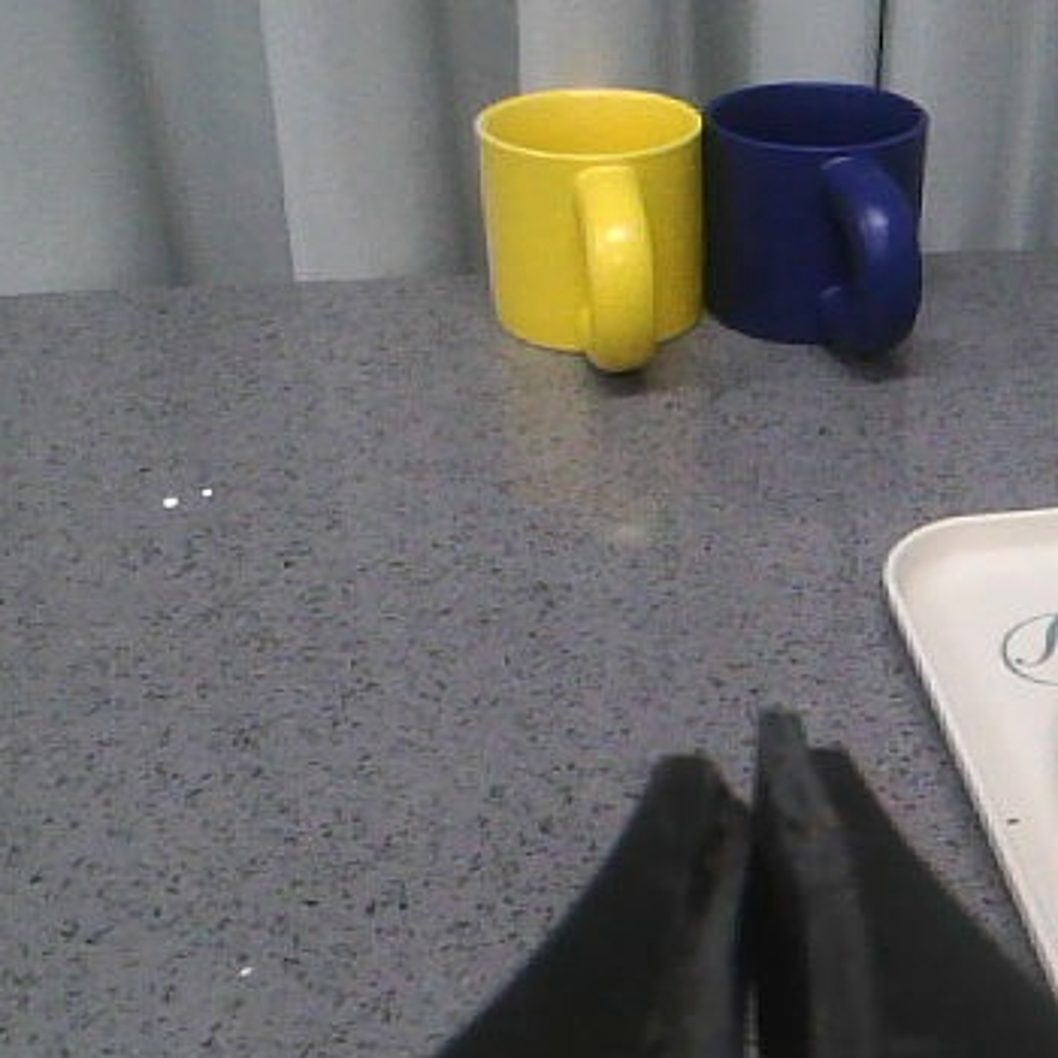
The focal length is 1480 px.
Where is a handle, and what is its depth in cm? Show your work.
Location: (869, 315)
Edges: (870, 161), (870, 352)
Apparent span = 352 - 161 = 191 px
True span ~ 7.0 cm
Distance = focal length * true span / apparent span = 1480 * 7.0 / 191 = 54.2 cm
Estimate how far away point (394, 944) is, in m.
0.33
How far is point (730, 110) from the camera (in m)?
0.61
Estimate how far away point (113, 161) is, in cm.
62.2
